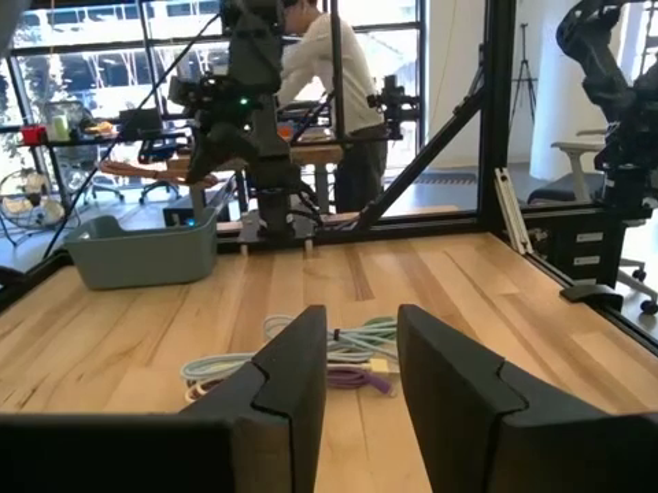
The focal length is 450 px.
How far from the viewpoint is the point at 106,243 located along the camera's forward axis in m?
0.615

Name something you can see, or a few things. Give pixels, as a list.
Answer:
- loose cables [348, 375]

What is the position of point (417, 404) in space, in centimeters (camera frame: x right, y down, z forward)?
(1.8, 3.2, 9.0)

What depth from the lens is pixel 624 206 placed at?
2.543 ft

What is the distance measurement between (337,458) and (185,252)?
401 millimetres

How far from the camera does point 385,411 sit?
1.194ft

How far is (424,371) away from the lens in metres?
0.085

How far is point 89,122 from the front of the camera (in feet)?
13.275

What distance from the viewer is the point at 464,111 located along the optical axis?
706mm

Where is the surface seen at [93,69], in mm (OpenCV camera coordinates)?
(-2176, -1643, 4068)

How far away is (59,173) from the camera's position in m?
4.086

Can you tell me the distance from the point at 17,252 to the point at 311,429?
165.67 inches

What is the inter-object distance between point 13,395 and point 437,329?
0.478 metres

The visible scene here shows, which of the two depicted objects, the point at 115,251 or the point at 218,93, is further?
the point at 115,251

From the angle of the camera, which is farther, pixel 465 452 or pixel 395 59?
pixel 395 59

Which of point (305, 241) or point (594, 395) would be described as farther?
point (305, 241)

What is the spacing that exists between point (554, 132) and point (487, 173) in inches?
129.68

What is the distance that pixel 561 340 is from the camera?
17.53 inches
